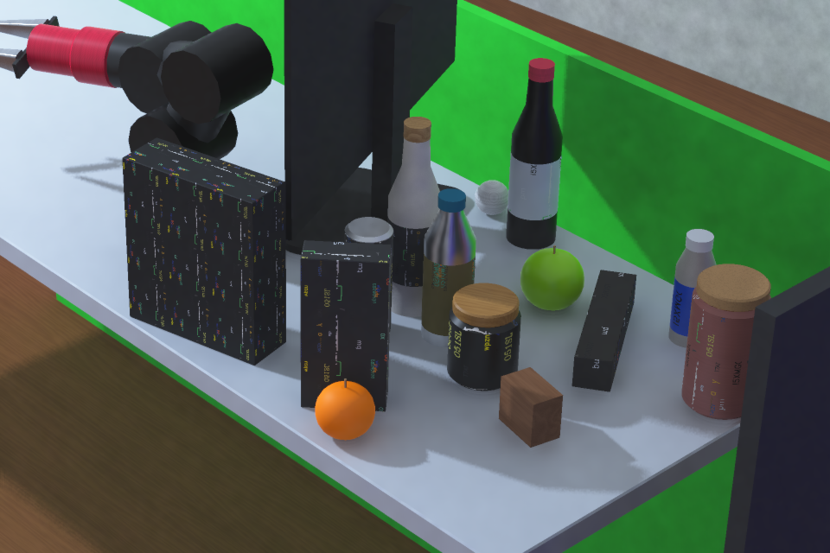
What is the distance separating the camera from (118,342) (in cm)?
381.6

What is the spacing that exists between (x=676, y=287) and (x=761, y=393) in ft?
2.21

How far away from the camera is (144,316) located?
7.792 ft

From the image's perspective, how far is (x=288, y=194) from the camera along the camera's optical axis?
7.544ft

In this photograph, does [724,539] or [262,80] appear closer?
[262,80]

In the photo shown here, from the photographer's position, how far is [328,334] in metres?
2.20

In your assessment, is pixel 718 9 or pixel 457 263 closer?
pixel 457 263

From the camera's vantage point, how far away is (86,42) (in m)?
2.54

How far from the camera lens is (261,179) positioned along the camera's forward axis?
225.1 cm

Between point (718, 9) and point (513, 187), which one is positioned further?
point (718, 9)

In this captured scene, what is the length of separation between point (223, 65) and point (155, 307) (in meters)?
0.28

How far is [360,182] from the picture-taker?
2655mm

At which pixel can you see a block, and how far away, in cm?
[530, 407], 217.3 cm

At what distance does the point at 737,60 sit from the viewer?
4.77m

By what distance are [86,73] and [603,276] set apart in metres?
0.67

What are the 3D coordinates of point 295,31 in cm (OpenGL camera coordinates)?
(-12.5, 25.5, -221.0)

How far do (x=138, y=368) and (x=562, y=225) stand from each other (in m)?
1.16

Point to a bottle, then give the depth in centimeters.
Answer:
(535, 164), 248.5 centimeters

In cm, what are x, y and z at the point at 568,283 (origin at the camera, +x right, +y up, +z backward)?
(17.2, -0.8, -238.8)
